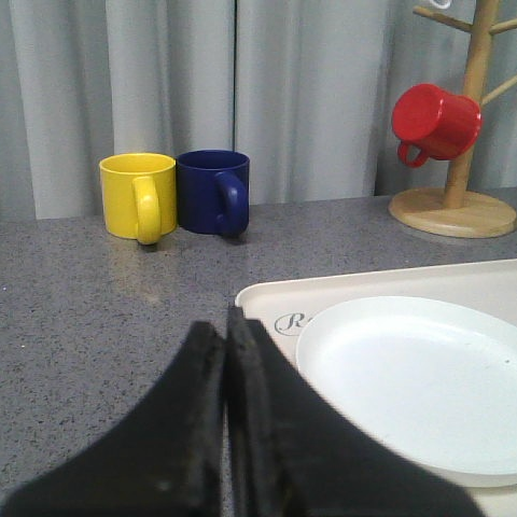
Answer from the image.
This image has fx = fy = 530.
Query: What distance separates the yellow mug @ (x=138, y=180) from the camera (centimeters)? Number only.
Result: 57.9
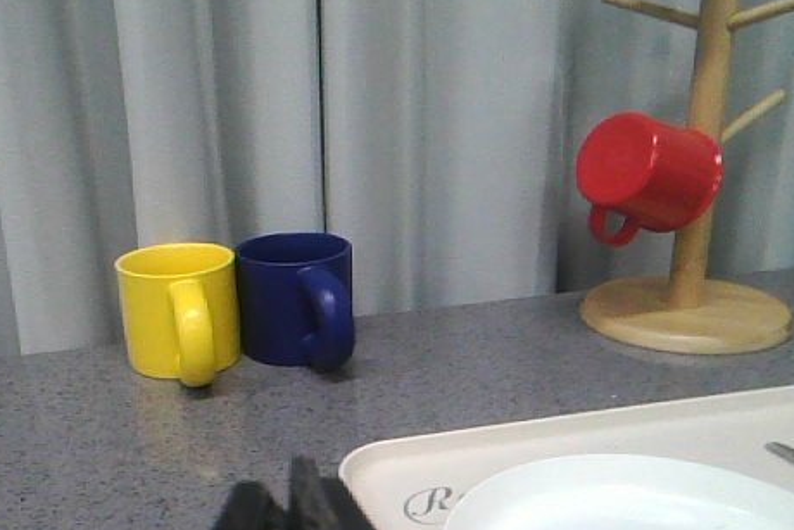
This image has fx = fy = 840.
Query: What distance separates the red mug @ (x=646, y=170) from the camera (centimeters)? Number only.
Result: 55.3
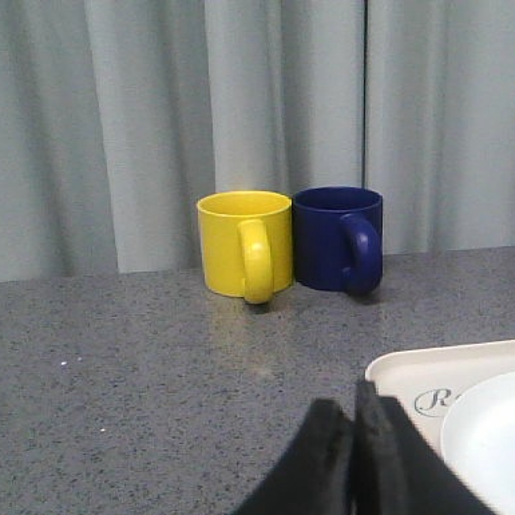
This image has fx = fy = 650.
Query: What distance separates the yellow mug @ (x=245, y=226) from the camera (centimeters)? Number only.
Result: 57.9
